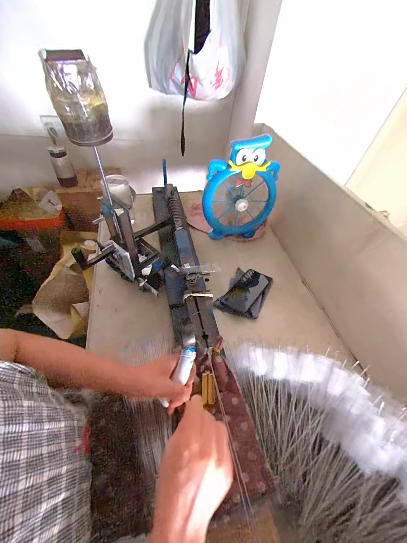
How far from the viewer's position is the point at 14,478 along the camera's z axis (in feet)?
0.632

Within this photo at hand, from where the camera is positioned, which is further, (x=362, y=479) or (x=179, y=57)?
(x=179, y=57)

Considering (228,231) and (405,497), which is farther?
(228,231)

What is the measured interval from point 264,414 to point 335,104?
1.345m

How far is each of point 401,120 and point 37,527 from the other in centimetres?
192.7

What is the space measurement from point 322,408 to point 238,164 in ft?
1.883

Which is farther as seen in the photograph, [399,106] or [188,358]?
[399,106]

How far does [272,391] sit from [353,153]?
1508 millimetres

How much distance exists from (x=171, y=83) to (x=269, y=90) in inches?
14.48

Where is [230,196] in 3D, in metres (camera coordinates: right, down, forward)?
(0.085, -0.236, 0.685)

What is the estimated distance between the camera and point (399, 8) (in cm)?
83.8

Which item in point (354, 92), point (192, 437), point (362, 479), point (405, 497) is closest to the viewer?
point (192, 437)

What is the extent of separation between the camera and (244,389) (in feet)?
1.344

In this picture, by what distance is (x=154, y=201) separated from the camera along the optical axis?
84.7 cm

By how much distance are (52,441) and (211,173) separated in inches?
25.19

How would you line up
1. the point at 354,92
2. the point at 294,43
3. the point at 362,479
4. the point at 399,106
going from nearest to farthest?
the point at 362,479 → the point at 294,43 → the point at 354,92 → the point at 399,106

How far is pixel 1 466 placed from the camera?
18.8 centimetres

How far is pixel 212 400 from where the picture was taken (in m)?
0.401

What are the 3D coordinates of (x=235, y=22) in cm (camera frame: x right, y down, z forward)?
(11.0, -85.6, 75.3)

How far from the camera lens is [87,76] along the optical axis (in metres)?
0.239

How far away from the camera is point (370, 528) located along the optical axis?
0.314m

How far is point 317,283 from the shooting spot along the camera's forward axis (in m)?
0.640

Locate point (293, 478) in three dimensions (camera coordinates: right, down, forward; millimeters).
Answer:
(144, 333, 352)
